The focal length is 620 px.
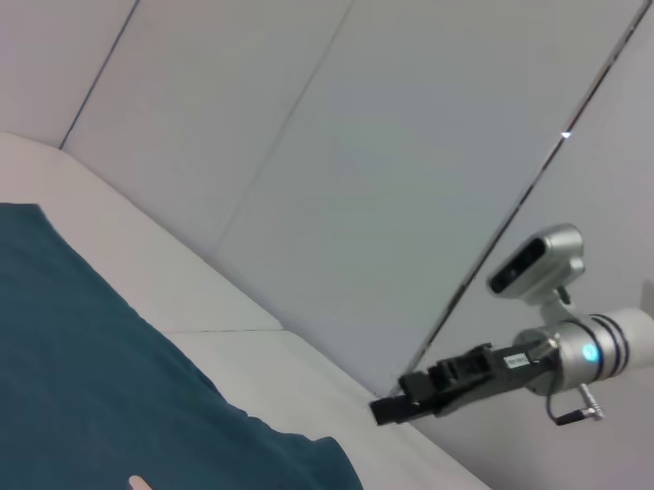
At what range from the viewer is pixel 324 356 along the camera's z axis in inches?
36.39

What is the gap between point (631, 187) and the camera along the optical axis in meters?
0.787

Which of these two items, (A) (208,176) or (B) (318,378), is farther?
(A) (208,176)

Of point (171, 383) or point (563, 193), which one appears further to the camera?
point (563, 193)

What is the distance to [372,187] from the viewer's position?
917mm

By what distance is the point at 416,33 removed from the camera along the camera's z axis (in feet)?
2.923

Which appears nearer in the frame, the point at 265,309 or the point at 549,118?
the point at 549,118

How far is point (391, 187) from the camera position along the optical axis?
2.967 ft

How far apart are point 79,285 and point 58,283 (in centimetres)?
2.5

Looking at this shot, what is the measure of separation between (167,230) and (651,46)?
757 millimetres

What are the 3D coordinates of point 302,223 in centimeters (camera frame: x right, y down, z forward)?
(-2.6, -4.0, 96.1)

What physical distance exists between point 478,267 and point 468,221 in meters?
0.066

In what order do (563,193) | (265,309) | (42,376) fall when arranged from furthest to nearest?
(265,309)
(563,193)
(42,376)

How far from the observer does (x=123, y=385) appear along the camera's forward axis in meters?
0.526

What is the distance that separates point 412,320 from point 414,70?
0.356m

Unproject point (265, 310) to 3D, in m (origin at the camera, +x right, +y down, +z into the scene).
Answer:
(-0.085, 0.096, 0.967)

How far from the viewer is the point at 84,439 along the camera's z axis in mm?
437

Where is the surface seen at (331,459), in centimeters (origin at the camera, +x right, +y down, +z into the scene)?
(1.1, 19.1, 56.6)

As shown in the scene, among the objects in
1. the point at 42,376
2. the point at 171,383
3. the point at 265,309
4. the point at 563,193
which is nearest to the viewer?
the point at 42,376

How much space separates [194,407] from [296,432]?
0.424 feet

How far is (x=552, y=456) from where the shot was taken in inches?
31.65

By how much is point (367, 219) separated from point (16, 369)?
21.90 inches

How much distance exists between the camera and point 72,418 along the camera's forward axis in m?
0.450
